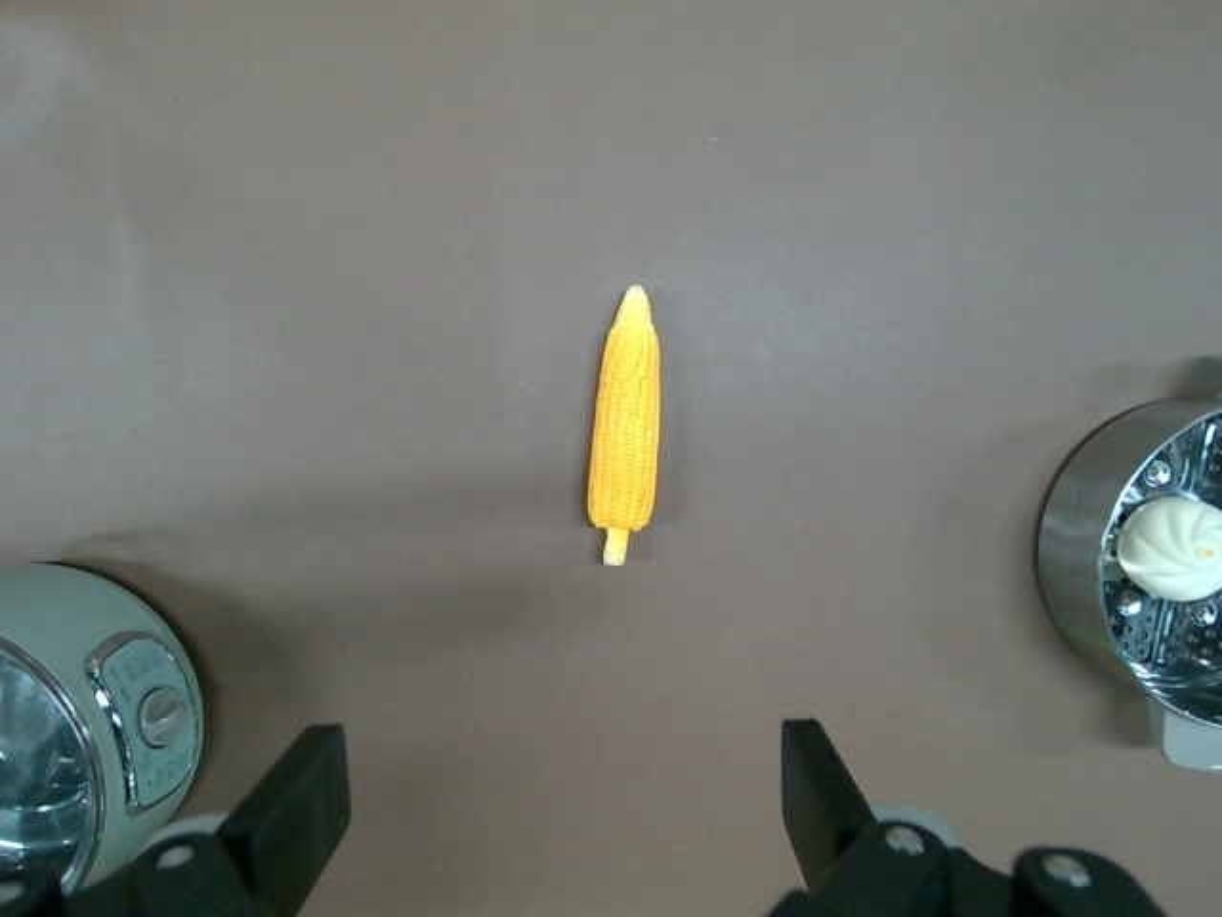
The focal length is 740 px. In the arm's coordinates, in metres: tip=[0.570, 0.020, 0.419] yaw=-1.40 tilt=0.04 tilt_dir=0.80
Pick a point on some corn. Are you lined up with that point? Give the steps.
Corn: at (617, 495)
Spot straight below the gripper: (607, 496)
Error right in the image ≈ 0.008 m
Error up in the image ≈ 0.001 m
Image right, in the arm's axes = (cos(yaw), sin(yaw)) = (cos(-1.40), sin(-1.40)) = (0.170, -0.985)
Image up, in the arm's axes = (-sin(yaw), cos(yaw)) = (0.985, 0.170)
Move = error right × image right + error up × image up = 0.008 × (0.170, -0.985) + 0.001 × (0.985, 0.170) = (0.002, -0.008) m
Target = tip + move = (0.570, 0.020) + (0.002, -0.008) = (0.572, 0.012) m
Length of the move = √(0.002² + (-0.008)²) = 0.008 m
Lined up (within 0.02 m)? 0.008 < 0.02, so yes
